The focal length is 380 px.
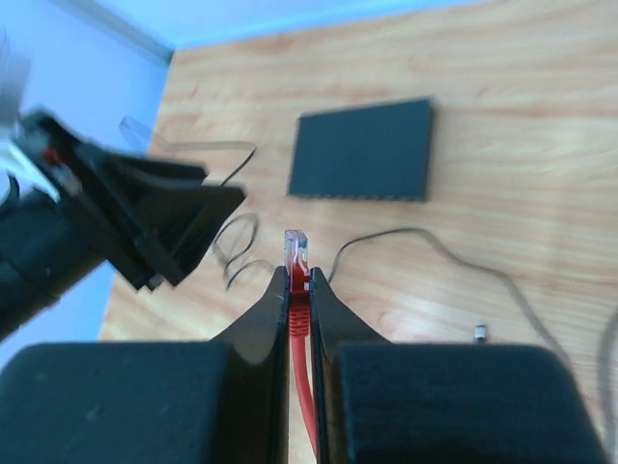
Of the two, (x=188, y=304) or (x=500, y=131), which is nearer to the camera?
(x=500, y=131)

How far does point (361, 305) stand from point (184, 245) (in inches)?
8.26

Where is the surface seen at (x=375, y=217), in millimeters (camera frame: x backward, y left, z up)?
(-394, -74, 14)

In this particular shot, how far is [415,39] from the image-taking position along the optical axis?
40.2 cm

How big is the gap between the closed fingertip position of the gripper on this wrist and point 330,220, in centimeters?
28.1

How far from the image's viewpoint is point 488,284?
0.321 m

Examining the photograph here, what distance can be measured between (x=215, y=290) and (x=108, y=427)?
19.72 inches

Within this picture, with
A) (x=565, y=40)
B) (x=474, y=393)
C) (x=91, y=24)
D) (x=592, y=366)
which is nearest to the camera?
(x=474, y=393)

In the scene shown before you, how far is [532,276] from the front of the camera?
0.303m

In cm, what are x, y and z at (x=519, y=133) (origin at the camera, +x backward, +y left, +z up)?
(-32.6, -18.9, 8.5)

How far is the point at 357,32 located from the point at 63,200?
396 millimetres

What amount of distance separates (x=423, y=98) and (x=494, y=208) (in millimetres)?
138

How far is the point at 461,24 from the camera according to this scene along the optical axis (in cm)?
37.4

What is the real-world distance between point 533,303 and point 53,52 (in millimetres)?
735

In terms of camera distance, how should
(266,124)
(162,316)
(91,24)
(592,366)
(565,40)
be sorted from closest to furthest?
(592,366) < (565,40) < (266,124) < (162,316) < (91,24)

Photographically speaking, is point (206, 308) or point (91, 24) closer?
point (206, 308)

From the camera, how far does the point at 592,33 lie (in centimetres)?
30.7

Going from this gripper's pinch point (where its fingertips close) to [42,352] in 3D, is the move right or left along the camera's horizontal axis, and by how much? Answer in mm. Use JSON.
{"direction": "left", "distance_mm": 24}

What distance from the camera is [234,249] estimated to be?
0.508 meters

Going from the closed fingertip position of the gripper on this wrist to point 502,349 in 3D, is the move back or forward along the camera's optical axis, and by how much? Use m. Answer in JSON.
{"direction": "back", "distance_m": 0.114}

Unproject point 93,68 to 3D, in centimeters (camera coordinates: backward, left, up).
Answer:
(-63.4, 36.3, 27.8)

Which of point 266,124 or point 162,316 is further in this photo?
point 162,316

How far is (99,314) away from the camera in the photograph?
71.4 cm

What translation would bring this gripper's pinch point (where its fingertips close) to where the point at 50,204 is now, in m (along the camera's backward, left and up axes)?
(-0.043, 0.131, 0.034)

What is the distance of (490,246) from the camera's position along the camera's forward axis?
326 mm

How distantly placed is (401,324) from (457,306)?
0.056m

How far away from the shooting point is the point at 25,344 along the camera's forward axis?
62.8 cm
